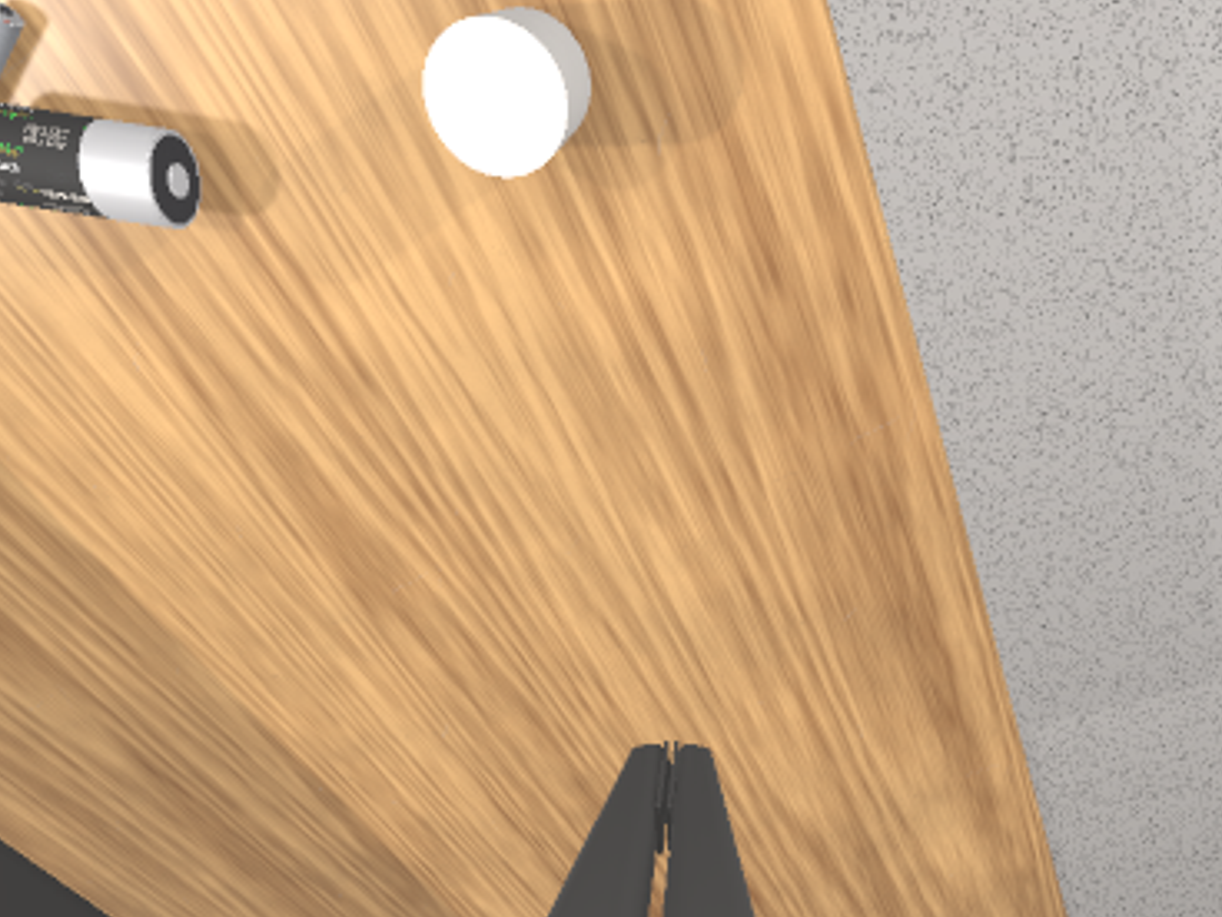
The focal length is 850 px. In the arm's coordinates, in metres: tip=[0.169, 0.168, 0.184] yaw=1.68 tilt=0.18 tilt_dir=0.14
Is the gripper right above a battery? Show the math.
Battery: pixel (78, 164)
Going straight down, the gripper lands at: (711, 275)
Error right in the image: about -0.212 m
Error up in the image: about 0.044 m
Image right, in the arm's axes = (cos(yaw), sin(yaw)) = (cos(1.68), sin(1.68)) = (-0.109, 0.994)
Image up, in the arm's axes = (-sin(yaw), cos(yaw)) = (-0.994, -0.109)
Move = error right * image right + error up * image up = -0.212 * (-0.109, 0.994) + 0.044 * (-0.994, -0.109) = (-0.021, -0.216) m
Goal = tip + move = (0.169, 0.168) + (-0.021, -0.216) = (0.148, -0.048) m
Distance to move = sqrt((-0.021)^2 + (-0.216)^2) = 0.217 m
Lined up (within 0.02 m)? 0.217 >= 0.02, so no
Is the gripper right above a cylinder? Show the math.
Cylinder: pixel (506, 91)
Going straight down, the gripper lands at: (711, 275)
Error right in the image: about -0.061 m
Error up in the image: about 0.070 m
Image right, in the arm's axes = (cos(yaw), sin(yaw)) = (cos(1.68), sin(1.68)) = (-0.109, 0.994)
Image up, in the arm's axes = (-sin(yaw), cos(yaw)) = (-0.994, -0.109)
Move = error right * image right + error up * image up = -0.061 * (-0.109, 0.994) + 0.070 * (-0.994, -0.109) = (-0.063, -0.068) m
Goal = tip + move = (0.169, 0.168) + (-0.063, -0.068) = (0.106, 0.100) m
Distance to move = sqrt((-0.063)^2 + (-0.068)^2) = 0.093 m
Lined up (within 0.02 m)? 0.093 >= 0.02, so no
